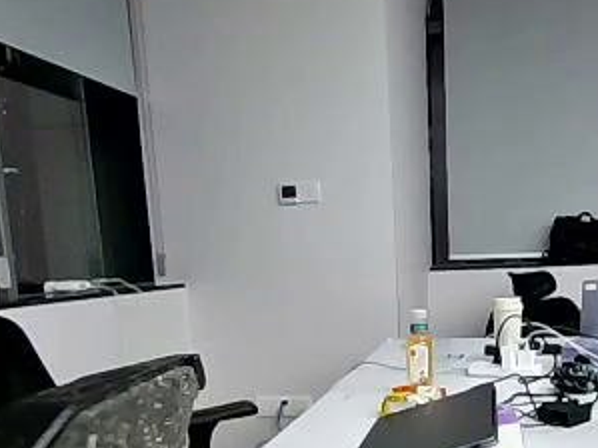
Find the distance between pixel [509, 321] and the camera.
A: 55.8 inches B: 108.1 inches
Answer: A
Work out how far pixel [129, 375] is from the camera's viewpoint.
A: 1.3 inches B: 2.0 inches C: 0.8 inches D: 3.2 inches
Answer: D
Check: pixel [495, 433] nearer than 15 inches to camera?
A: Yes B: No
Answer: B
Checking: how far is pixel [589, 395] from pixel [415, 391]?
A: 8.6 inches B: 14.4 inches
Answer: B
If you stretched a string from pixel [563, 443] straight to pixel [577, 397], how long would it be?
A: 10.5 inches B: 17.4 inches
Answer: A
